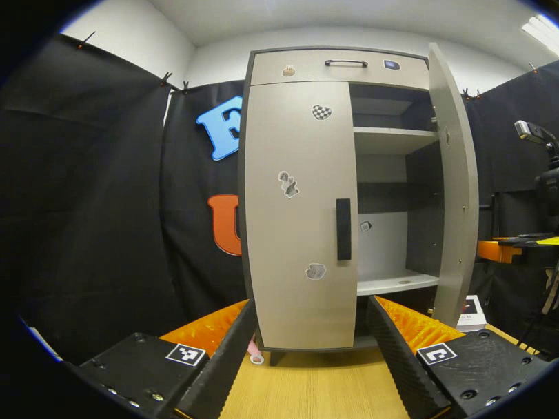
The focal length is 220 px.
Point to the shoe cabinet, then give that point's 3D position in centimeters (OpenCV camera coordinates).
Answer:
(320, 68), at (8.6, -41.6, 45.1)

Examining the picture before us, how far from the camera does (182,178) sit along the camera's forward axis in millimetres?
928

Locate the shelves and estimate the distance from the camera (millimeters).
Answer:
(395, 140), 508 millimeters

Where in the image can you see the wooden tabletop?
[313,396]

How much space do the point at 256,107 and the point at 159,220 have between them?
0.71m

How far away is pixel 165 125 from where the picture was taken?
892 millimetres

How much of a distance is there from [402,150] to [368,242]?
1.253 feet

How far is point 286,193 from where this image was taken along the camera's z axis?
1.543 ft

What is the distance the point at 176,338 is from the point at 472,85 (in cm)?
174.1

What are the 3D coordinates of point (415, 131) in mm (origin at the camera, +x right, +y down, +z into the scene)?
(330, -225, 435)

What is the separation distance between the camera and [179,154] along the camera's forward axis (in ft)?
3.02

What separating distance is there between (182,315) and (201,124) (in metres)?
1.05

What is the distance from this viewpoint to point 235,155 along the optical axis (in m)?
0.93

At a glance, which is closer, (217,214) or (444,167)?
(444,167)

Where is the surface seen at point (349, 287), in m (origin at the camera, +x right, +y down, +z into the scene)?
(0.158, 0.211, 0.468)

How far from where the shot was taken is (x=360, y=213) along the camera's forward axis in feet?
2.35

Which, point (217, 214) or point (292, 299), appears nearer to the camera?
point (292, 299)

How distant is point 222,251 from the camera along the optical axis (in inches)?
36.92

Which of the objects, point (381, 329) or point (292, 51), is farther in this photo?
point (292, 51)

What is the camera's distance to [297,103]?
1.511ft
